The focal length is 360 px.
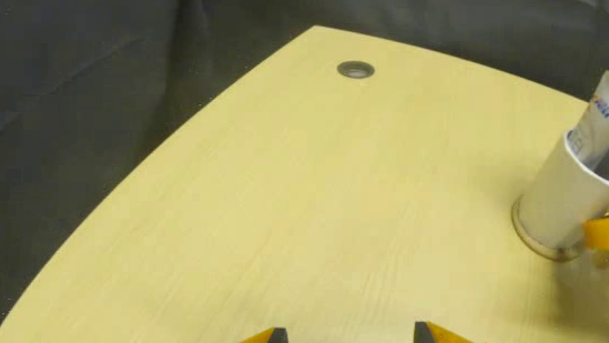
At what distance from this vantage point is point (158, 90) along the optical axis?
0.958m

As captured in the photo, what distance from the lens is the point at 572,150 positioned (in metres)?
0.256

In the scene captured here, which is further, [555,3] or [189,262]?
[555,3]

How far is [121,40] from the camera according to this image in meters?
0.753

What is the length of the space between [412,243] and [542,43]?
0.553 m

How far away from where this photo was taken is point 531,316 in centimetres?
26.2

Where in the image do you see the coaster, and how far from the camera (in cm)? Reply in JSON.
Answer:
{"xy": [529, 242], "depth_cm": 31.6}

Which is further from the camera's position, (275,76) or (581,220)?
(275,76)

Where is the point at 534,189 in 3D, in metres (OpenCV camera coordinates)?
(0.236, 0.020, 0.311)

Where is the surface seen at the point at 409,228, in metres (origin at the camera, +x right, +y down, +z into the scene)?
(0.107, 0.066, 0.348)

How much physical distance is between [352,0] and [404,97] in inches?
14.30

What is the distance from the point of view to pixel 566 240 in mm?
287

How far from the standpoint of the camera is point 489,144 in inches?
17.23

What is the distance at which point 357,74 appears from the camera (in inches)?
22.26

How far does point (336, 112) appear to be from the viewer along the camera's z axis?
0.490 meters

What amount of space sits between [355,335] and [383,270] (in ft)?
0.250

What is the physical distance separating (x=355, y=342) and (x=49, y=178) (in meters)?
0.817

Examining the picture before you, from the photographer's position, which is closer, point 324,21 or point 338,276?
point 338,276
